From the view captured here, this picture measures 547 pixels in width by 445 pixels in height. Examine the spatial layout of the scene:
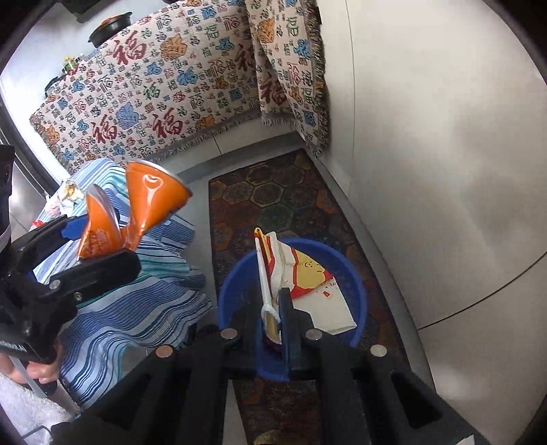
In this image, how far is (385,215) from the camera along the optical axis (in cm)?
40.2

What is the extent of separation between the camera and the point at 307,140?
61.7 cm

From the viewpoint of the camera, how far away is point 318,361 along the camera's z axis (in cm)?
6.4

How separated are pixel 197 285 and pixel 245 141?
0.603 metres

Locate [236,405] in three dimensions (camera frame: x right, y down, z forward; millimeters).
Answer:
(-91, 452, 421)

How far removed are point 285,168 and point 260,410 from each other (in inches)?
33.56

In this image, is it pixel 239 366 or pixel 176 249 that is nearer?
pixel 239 366

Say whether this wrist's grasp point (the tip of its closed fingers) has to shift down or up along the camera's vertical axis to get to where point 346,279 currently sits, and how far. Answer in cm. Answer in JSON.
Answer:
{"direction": "down", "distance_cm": 4.1}

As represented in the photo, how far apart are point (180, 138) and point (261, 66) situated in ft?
1.322

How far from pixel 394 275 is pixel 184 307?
0.483 m

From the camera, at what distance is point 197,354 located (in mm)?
64

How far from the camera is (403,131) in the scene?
25.1cm

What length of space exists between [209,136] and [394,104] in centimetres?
68.3

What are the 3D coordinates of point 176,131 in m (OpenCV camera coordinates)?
(-0.353, -0.391, 0.668)

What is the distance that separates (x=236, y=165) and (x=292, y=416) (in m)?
0.963

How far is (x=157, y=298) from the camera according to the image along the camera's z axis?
33.9 cm

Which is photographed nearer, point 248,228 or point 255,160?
point 248,228

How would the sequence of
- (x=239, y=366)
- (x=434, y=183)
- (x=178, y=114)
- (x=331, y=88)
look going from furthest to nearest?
(x=178, y=114) > (x=331, y=88) > (x=434, y=183) > (x=239, y=366)

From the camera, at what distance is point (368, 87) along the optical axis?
0.272 meters

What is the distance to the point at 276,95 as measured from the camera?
0.601m

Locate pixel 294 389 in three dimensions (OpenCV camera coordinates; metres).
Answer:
(0.058, 0.383, 0.420)

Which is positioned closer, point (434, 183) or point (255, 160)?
point (434, 183)

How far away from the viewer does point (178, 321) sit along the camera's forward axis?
38.2 centimetres

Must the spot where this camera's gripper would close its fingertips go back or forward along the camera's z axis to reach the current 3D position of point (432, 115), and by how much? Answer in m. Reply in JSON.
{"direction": "forward", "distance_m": 0.049}

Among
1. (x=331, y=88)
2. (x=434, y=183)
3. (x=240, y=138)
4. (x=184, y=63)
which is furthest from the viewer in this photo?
(x=240, y=138)

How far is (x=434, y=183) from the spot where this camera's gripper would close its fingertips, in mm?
276

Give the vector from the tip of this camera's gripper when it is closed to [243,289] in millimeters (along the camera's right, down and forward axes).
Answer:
(-54, 67, 266)
